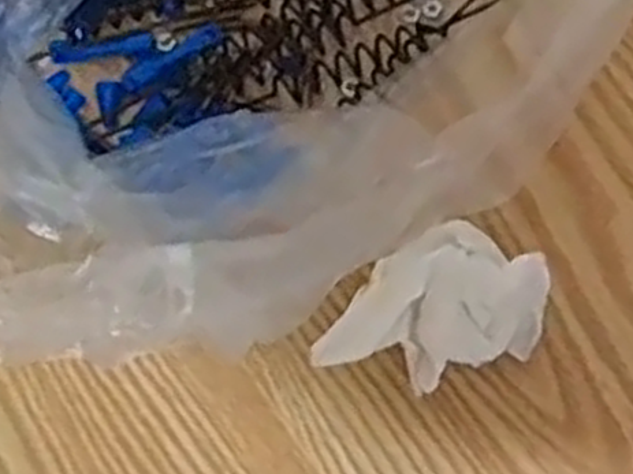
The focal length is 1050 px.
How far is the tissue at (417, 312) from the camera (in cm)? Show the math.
Edge pixels: (313, 344), (538, 342)
Actual size ~ 7.3 cm
Size in the image = sqrt((538 - 313)**2 + (344 - 342)**2) = 225 px
Distance from the camera = focal length * actual size / size in the image = 1050 * 7.3 / 225 = 34.1 cm
